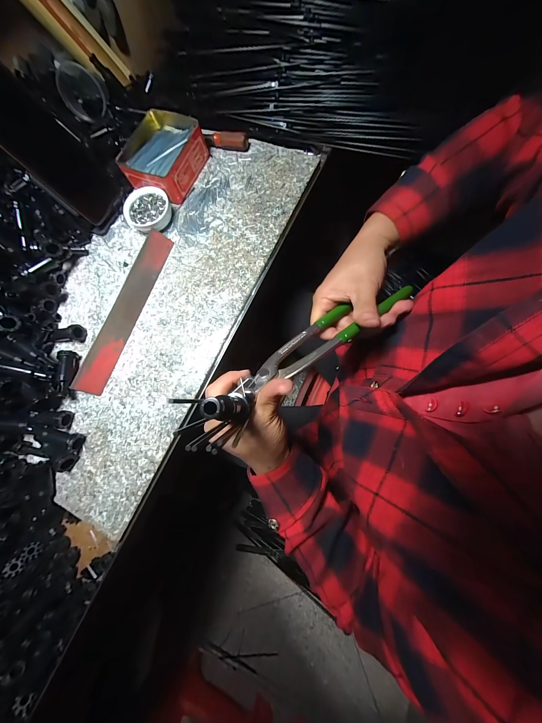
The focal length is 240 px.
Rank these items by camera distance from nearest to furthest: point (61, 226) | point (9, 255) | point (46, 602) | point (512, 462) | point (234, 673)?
point (512, 462) < point (46, 602) < point (9, 255) < point (61, 226) < point (234, 673)

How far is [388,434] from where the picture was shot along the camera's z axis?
0.722 feet

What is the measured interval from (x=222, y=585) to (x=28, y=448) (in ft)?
3.387

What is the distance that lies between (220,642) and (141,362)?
127.2cm

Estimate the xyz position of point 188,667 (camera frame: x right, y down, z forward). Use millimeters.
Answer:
(-306, 1133, 889)

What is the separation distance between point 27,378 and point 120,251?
0.231 meters

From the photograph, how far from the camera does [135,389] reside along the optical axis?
1.116 feet

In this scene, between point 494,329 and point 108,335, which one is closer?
point 494,329

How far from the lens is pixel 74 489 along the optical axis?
1.042 feet

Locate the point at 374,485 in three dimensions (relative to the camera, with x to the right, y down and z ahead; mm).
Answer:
(88, 105, 203)

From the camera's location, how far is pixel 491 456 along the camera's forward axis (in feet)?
0.456

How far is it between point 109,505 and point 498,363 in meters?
0.428

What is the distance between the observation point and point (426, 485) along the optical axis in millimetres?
176

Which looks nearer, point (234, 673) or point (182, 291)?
point (182, 291)

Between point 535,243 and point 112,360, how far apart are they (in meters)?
0.460

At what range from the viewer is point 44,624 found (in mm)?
292

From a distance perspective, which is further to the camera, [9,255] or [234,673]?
[234,673]

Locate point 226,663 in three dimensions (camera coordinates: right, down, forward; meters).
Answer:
(-0.172, 1.172, 0.932)

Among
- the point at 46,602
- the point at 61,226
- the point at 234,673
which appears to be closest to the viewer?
the point at 46,602

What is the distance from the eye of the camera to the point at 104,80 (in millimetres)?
431

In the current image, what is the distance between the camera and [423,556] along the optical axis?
0.149 meters

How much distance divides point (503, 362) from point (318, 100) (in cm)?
48.1

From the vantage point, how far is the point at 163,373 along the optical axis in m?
0.341
